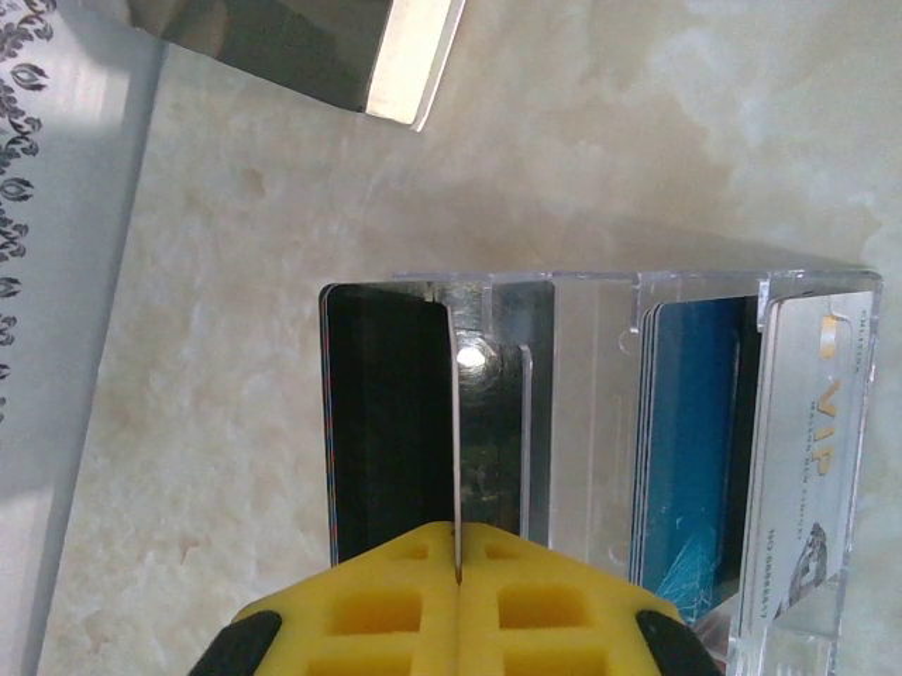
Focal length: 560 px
Going sideways, which direction moves the gripper away from the blue card near (x=691, y=423): right or left?

left

To keep away from the dark card near (x=388, y=423), should the gripper head left or head right?

right

